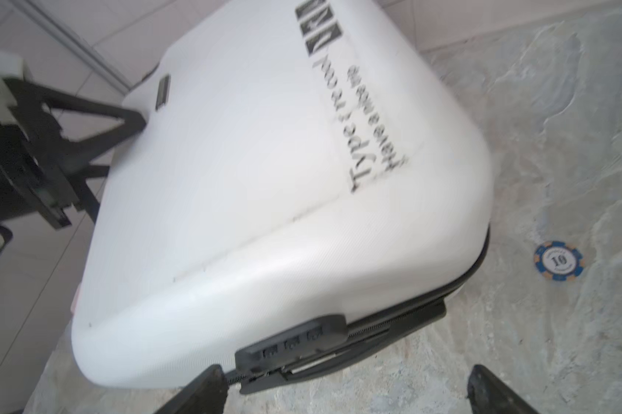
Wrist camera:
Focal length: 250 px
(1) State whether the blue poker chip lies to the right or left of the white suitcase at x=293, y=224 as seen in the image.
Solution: right
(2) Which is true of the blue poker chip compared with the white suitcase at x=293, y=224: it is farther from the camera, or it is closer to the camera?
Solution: farther
